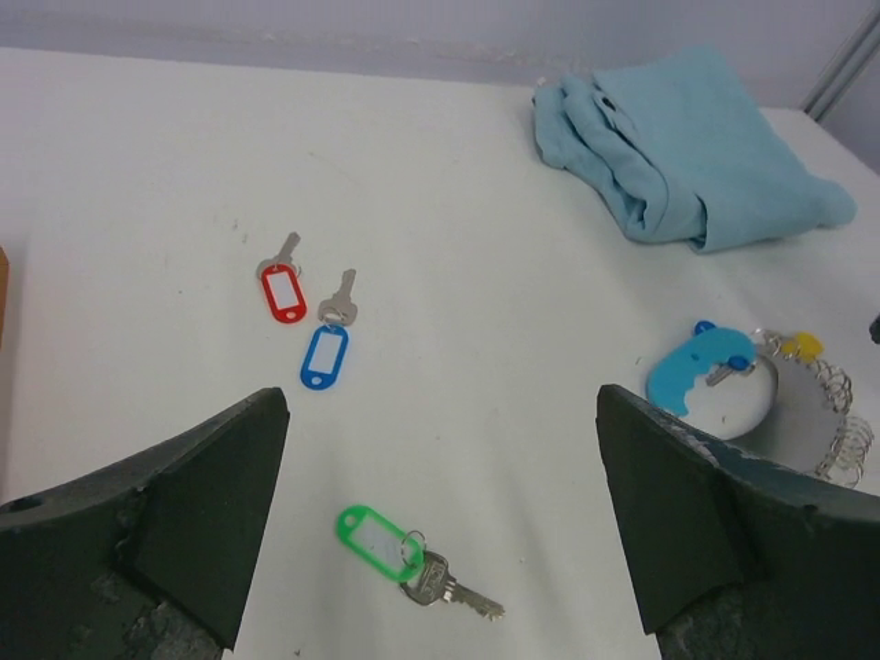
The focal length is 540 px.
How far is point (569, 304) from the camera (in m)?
0.409
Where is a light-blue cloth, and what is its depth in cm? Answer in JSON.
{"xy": [667, 136], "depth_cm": 53.2}
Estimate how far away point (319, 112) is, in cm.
50.7
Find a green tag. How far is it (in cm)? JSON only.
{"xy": [371, 535], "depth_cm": 26.8}
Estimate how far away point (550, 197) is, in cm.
49.5
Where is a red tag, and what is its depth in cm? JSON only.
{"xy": [285, 299], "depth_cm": 35.2}
